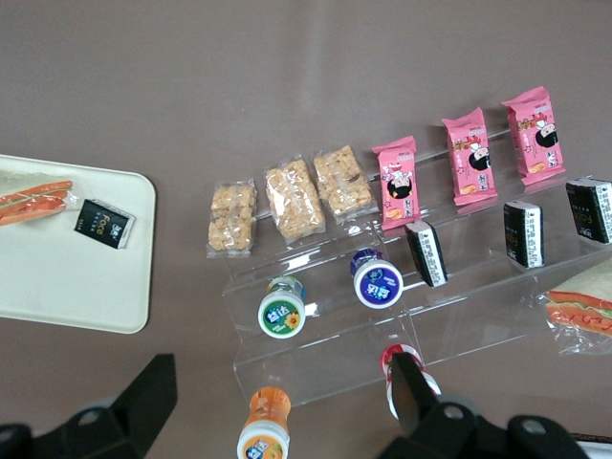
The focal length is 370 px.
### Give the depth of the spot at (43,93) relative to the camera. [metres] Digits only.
0.553

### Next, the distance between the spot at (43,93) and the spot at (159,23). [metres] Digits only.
0.207

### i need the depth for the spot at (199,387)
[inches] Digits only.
24.8

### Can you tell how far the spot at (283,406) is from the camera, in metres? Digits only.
0.439

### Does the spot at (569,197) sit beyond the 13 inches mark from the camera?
yes

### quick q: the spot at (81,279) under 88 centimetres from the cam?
yes

